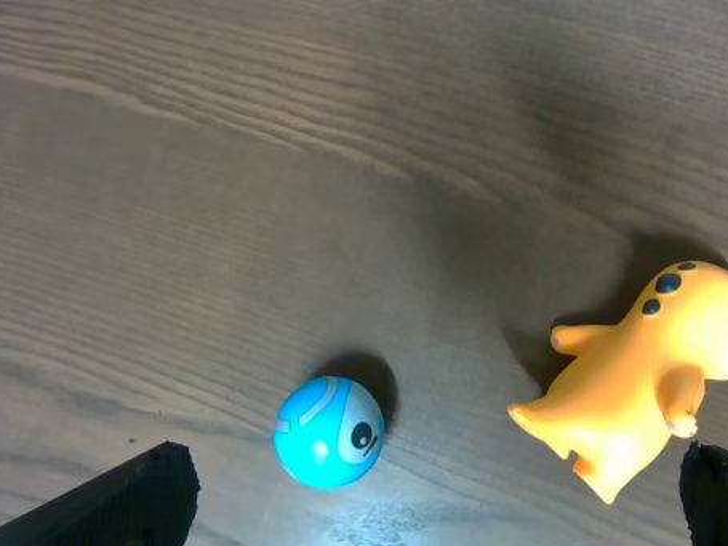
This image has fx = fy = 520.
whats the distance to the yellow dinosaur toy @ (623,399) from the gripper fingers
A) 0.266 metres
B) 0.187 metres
B) 0.187 metres

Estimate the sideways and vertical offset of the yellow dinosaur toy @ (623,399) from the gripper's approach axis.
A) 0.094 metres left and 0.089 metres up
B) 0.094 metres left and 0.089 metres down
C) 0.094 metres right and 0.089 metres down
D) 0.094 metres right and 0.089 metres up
C) 0.094 metres right and 0.089 metres down

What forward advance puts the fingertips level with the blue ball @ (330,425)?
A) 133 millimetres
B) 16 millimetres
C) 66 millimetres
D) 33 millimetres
A) 133 millimetres

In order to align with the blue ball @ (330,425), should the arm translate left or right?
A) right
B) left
B) left

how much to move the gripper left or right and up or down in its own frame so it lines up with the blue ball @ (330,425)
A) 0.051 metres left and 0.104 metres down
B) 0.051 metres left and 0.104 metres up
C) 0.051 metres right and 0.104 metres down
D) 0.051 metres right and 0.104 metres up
A) 0.051 metres left and 0.104 metres down

